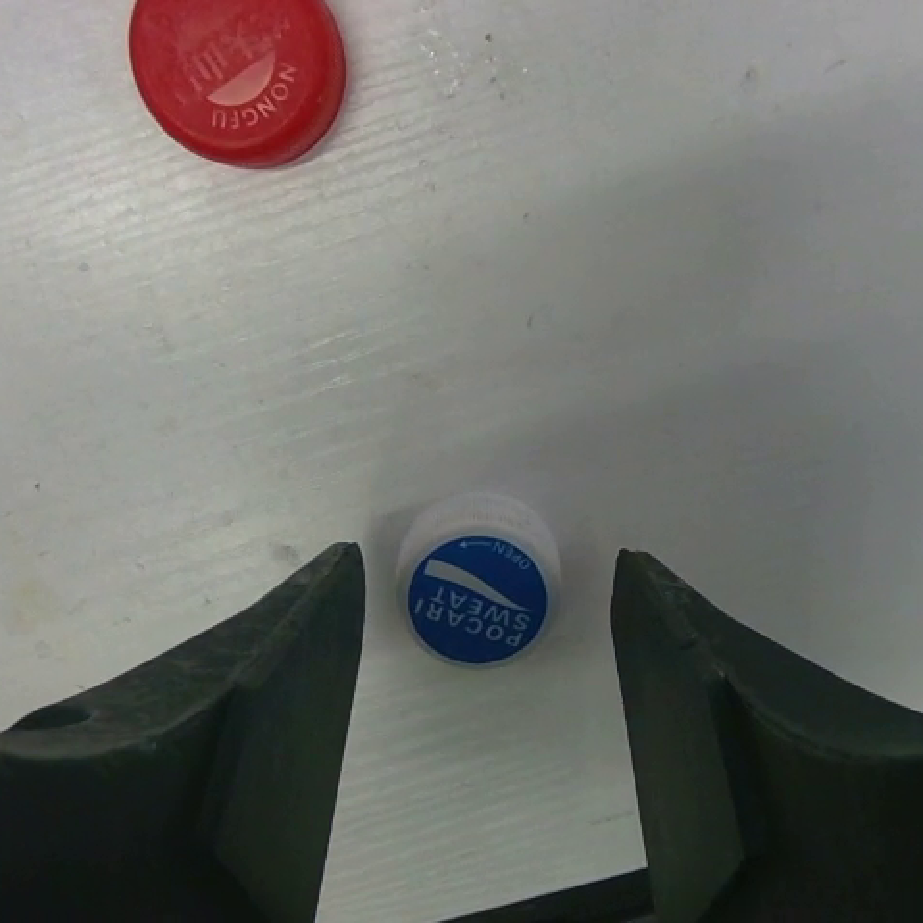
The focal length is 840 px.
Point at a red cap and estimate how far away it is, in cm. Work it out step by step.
Pixel: (235, 58)
Edge pixels: (137, 83), (345, 83)
Span in pixels = 345 - 137 = 208 px
Real span ≈ 3.2 cm
Depth = focal length × real span / span in pixels = 840 × 3.2 / 208 = 12.9 cm
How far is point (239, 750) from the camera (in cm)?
7.6
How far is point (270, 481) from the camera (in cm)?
15.6
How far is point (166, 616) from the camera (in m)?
0.163
